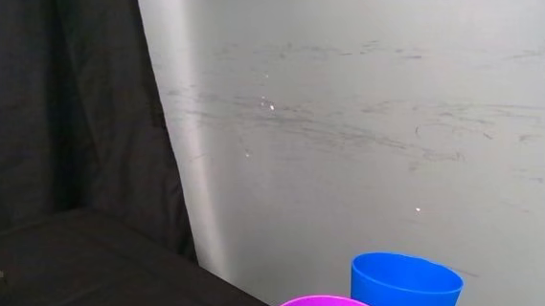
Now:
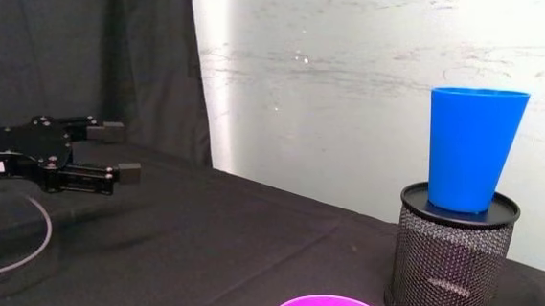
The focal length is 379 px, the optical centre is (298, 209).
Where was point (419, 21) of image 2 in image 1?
[385, 71]
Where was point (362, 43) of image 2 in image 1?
[327, 92]
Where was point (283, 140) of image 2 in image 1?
[257, 188]
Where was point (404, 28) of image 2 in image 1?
[370, 78]
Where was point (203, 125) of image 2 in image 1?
[174, 175]
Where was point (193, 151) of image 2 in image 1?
[165, 202]
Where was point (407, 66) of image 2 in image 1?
[377, 120]
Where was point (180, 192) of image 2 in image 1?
[115, 296]
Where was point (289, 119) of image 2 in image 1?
[261, 167]
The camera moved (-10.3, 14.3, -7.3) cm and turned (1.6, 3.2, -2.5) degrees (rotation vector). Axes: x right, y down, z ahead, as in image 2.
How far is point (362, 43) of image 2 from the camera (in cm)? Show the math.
Match in image 1: (327, 92)
Lens distortion: small
Corrected for the turn = (327, 92) rotated by (-1.6, -3.2, 2.5) degrees = (310, 105)
Disparity in y = 105 - 43 = 62 px
Pixels from centre = 105 - 209 = -104 px
Depth = (focal length × move down - pixels from centre × move ahead) / disparity = (379 × 14.3 - (-104) × (-7.3)) / 62 = (5419.7 - 759.2) / 62 = 4660.5 / 62 = 75.2 cm
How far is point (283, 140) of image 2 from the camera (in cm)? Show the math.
Match in image 1: (257, 188)
Lens distortion: small
Corrected for the turn = (257, 188) rotated by (-1.6, -3.2, 2.5) degrees = (236, 196)
Disparity in y = 196 - 140 = 56 px
Pixels from centre = 196 - 209 = -13 px
Depth = (focal length × move down - pixels from centre × move ahead) / disparity = (379 × 14.3 - (-13) × (-7.3)) / 56 = (5419.7 - 94.9) / 56 = 5324.8 / 56 = 95.1 cm
